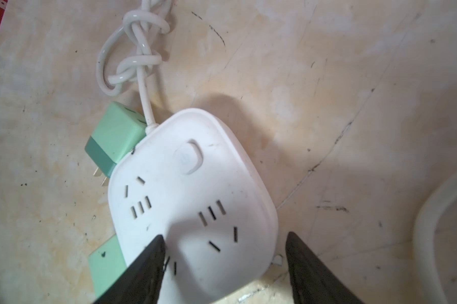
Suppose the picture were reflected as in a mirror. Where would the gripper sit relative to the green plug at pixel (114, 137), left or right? left
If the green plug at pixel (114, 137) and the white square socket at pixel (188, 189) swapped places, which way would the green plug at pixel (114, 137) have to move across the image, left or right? right
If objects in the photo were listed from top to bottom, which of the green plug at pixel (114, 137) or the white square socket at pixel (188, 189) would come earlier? the green plug
